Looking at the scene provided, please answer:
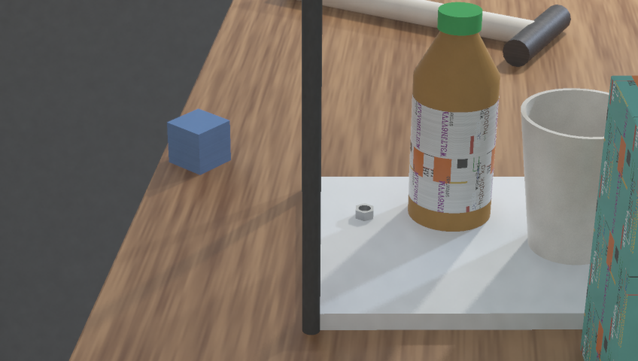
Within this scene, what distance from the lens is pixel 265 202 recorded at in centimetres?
102.0

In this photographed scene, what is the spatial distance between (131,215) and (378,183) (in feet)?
4.786

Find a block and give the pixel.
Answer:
[198, 141]

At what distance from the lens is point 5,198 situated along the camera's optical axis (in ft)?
8.141

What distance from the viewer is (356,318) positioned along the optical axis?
863mm

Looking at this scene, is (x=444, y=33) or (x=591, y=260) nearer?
(x=591, y=260)

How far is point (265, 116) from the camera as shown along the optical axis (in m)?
1.159

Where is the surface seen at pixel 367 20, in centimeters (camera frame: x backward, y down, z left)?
(-136.7, -16.1, -4.9)

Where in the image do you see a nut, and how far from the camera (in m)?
[364,212], 0.967 m

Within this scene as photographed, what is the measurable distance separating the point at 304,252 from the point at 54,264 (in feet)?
4.942

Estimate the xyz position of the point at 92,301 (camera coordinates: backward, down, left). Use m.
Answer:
(-2.173, 0.194, 0.364)

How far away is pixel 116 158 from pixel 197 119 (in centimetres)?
159.2

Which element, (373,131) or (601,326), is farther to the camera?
(373,131)

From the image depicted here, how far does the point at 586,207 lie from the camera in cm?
89.0

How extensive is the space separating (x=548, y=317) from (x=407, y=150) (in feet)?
0.896

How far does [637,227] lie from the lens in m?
0.708

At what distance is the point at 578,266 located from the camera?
91.5 centimetres

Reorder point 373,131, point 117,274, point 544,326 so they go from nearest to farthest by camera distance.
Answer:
point 544,326, point 117,274, point 373,131

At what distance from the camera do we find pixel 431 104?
919mm
